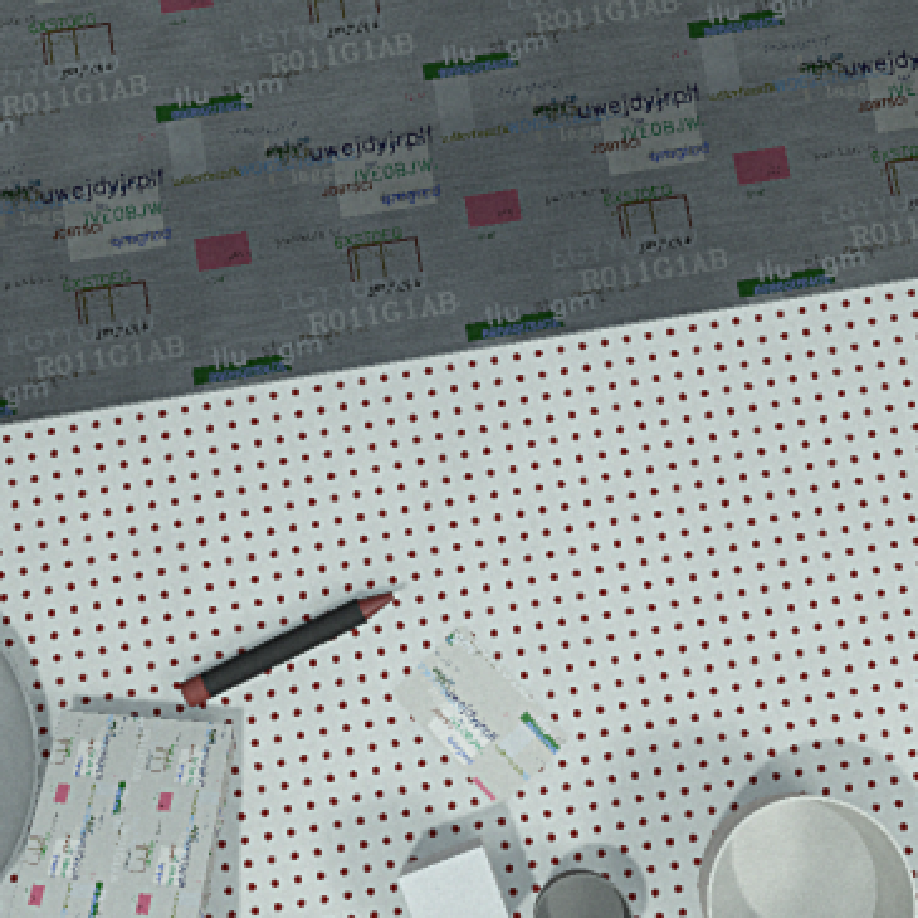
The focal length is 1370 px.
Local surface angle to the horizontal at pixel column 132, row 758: 27 degrees
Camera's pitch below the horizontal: 82 degrees
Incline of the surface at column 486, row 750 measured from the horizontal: 0 degrees
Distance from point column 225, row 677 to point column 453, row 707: 12.4 cm
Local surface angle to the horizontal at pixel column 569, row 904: 0 degrees
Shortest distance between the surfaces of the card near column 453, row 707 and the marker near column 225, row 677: 3.5 cm
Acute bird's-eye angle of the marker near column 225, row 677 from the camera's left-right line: 26 degrees
